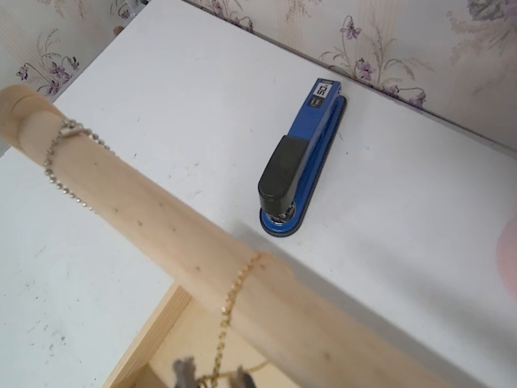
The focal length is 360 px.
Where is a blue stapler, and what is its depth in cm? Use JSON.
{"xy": [290, 175], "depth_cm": 30.6}
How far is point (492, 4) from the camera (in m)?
0.260
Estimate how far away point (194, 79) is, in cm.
47.2
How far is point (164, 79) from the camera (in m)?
0.492
